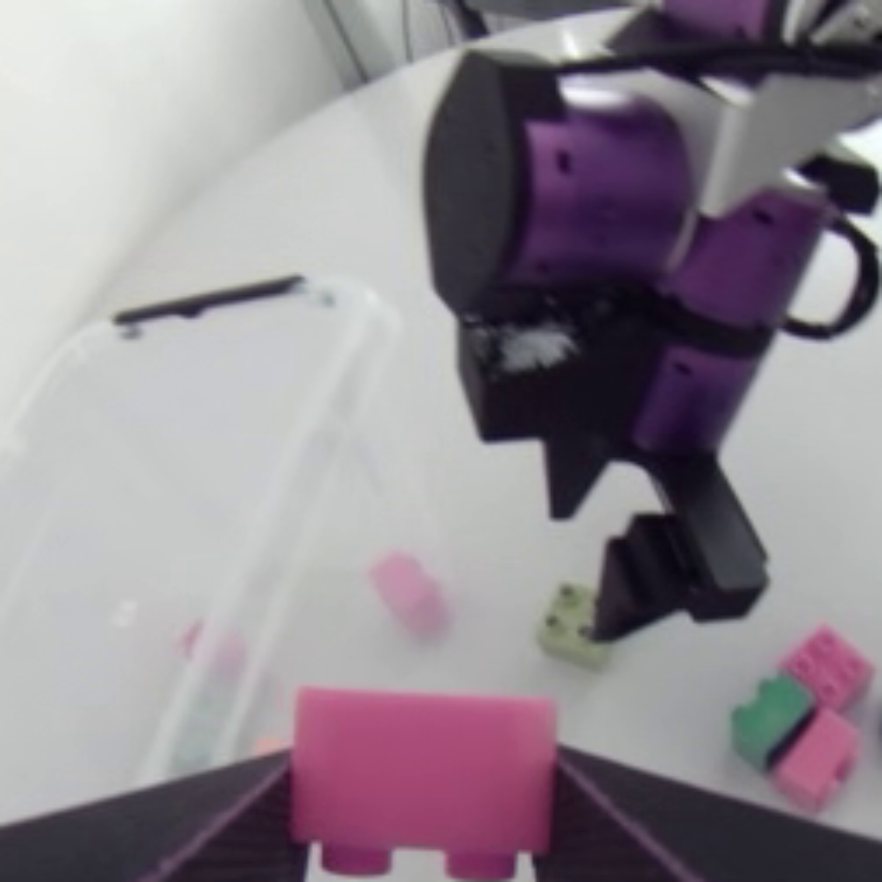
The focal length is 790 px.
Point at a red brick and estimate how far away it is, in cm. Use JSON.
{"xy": [425, 785], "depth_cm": 9.7}
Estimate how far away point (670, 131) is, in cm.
18.8
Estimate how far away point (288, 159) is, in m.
0.819
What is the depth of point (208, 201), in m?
0.835
